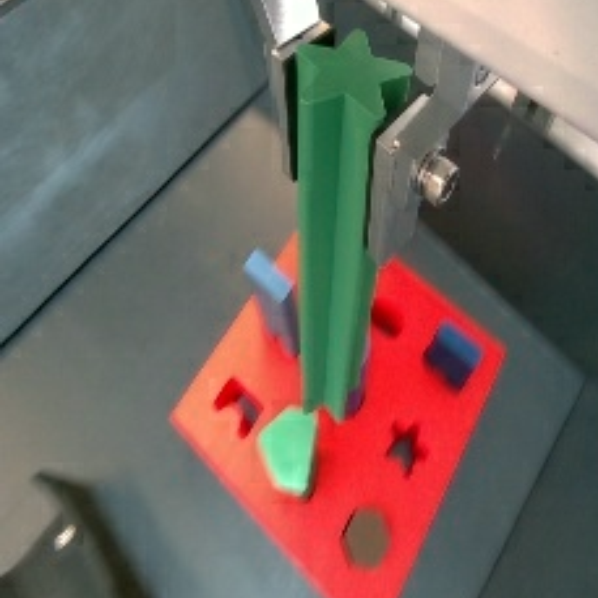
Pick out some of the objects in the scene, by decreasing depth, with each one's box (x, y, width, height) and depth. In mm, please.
- blue block: [426, 324, 57, 65]; 351 mm
- blue block: [243, 248, 57, 107]; 311 mm
- brown hexagon block: [342, 507, 47, 62]; 298 mm
- green pentagon block: [259, 407, 57, 89]; 272 mm
- green pentagon block: [298, 31, 112, 389]; 119 mm

